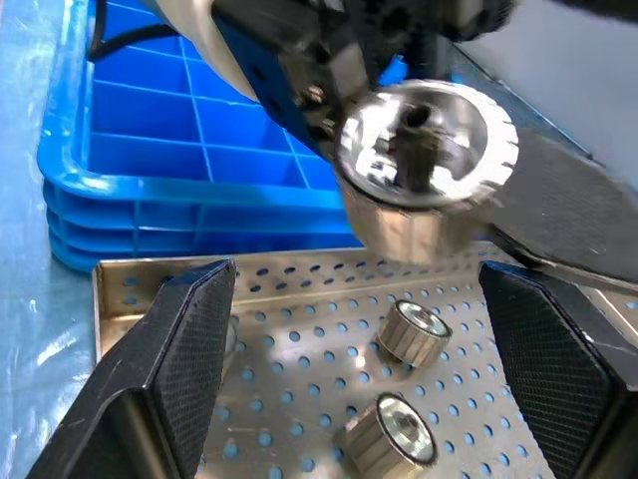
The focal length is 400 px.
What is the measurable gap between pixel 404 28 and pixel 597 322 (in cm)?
7.2

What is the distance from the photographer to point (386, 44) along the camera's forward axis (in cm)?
8.7

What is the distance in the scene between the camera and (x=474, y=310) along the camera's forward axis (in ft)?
0.893

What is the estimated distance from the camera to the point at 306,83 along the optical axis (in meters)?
0.084

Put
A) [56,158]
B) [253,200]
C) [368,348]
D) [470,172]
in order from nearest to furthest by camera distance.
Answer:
[470,172]
[56,158]
[253,200]
[368,348]

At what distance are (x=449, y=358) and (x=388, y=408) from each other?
0.268ft

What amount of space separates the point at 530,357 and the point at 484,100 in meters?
0.052

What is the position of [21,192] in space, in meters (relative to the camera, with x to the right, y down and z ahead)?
(-0.150, -0.025, 0.199)

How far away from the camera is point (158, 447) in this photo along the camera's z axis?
0.193 feet

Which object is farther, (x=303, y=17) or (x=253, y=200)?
(x=253, y=200)

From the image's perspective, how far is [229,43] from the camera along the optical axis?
95mm

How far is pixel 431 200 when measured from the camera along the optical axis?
0.236ft

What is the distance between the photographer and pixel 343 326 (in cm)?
22.1

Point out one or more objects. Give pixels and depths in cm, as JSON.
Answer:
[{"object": "ridged silver cylinder", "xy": [425, 150], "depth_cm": 7.4}]

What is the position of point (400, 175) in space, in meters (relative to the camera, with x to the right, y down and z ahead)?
(0.017, -0.013, 0.077)

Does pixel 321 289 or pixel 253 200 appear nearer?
pixel 253 200

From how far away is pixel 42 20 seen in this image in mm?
307

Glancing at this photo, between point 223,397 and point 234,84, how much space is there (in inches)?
5.04
